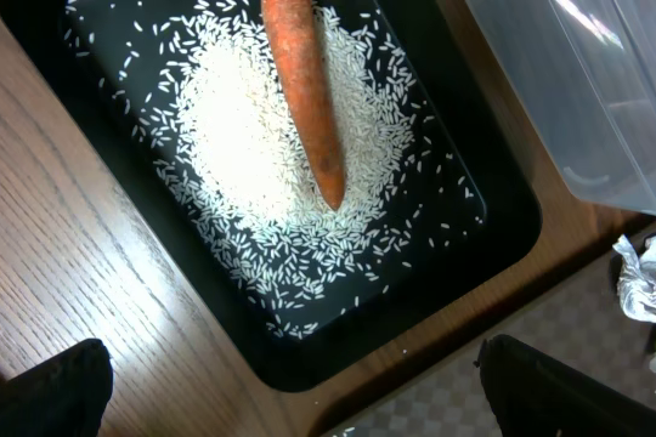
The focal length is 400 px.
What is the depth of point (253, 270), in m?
0.252
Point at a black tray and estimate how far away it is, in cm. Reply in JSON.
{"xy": [294, 363], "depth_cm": 25.1}
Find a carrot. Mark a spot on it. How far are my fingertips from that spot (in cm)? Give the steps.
Where the fingertips would meet: at (289, 358), depth ≈ 9.5 cm
Carrot: at (286, 30), depth ≈ 20.5 cm
Forward = object depth - fingertip depth = 20.5 - 9.5 = 11.0 cm
Right of the fingertips ≈ -0.3 cm
Down from the fingertips ≈ -13.2 cm
Distance = √(forward² + right² + down²) = √(11.0² + (-0.3)² + (-13.2)²) = 17.2 cm
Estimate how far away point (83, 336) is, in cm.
25.5
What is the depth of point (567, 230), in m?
0.266
